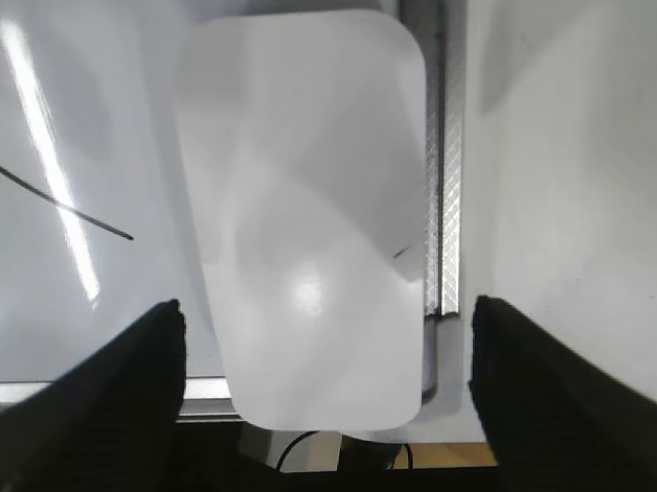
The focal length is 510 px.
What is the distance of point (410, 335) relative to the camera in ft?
0.484

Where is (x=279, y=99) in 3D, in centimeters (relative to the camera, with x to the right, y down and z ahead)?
(-1.2, -3.5, 12.2)

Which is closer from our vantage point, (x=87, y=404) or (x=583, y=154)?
(x=87, y=404)

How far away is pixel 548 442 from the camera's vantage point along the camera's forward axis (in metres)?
0.084

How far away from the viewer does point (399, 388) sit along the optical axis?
0.160 m

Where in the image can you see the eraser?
(307,213)

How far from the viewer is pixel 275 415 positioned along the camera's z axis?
17.0 centimetres

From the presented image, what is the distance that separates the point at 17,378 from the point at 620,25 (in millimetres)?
244

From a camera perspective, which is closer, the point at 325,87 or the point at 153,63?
the point at 325,87

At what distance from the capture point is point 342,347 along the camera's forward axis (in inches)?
5.93

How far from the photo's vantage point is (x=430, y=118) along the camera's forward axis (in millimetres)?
149

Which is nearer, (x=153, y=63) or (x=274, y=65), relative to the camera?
(x=274, y=65)

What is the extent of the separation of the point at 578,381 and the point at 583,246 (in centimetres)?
10.6

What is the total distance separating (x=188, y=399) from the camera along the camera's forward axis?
0.676 feet

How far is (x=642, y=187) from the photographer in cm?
16.5

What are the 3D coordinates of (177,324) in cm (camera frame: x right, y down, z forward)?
(-3.3, 1.7, 11.4)

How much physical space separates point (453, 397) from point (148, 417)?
0.122 metres
